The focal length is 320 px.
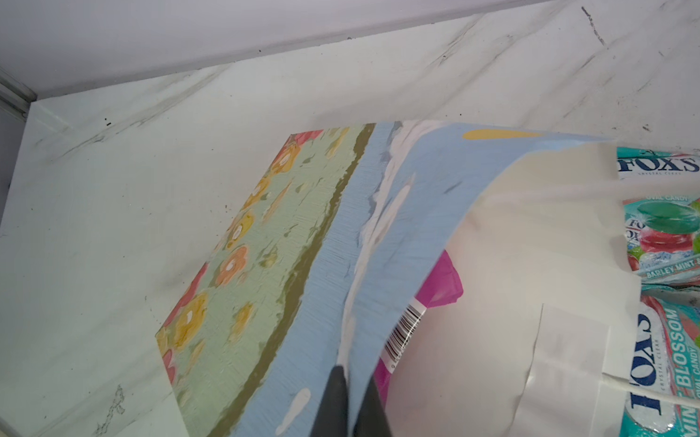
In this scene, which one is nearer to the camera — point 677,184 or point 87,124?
point 677,184

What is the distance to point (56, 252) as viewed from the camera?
0.393 meters

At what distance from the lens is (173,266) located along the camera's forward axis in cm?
37.4

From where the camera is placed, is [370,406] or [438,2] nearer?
[370,406]

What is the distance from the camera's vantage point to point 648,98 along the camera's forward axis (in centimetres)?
39.2

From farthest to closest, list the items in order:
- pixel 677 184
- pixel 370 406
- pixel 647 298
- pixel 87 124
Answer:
pixel 87 124 → pixel 677 184 → pixel 647 298 → pixel 370 406

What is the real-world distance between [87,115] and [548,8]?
2.264 feet

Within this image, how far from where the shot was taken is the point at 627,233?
318 millimetres

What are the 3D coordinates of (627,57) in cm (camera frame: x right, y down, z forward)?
(37.7, -20.5, 41.4)

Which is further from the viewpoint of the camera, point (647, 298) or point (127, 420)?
point (127, 420)

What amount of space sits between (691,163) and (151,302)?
60.3 centimetres

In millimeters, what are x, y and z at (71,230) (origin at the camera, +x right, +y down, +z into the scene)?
(-348, 14, 400)

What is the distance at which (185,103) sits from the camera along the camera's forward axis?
44.9cm

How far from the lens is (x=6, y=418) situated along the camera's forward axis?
1.110ft

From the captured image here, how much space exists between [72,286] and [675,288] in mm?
644

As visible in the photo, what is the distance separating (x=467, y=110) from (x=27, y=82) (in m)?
0.663

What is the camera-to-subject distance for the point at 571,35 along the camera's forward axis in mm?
433

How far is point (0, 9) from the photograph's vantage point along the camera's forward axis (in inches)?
15.37

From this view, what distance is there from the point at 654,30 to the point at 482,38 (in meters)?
0.234

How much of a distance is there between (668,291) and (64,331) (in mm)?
645

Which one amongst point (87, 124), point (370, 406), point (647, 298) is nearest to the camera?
point (370, 406)

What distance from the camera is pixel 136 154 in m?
0.428

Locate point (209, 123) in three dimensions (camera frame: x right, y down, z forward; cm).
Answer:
(-19.4, -12.4, 43.5)
